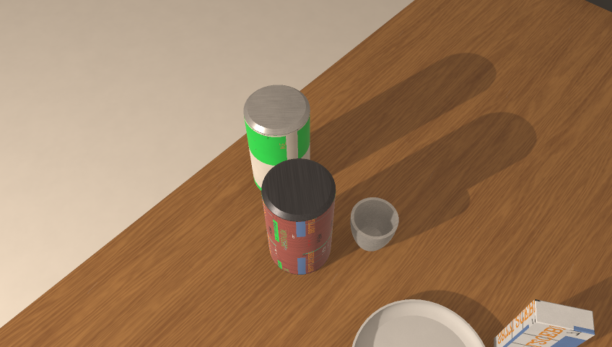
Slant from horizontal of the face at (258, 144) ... 90 deg
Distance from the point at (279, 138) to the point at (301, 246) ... 4.1 inches
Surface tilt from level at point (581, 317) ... 0 deg
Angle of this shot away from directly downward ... 34 deg
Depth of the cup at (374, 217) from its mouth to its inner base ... 1.7 inches
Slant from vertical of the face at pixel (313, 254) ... 0 deg
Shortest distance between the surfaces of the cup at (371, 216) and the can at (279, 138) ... 2.8 inches
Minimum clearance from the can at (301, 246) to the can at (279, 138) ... 1.2 inches
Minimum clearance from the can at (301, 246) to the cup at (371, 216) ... 0.8 inches
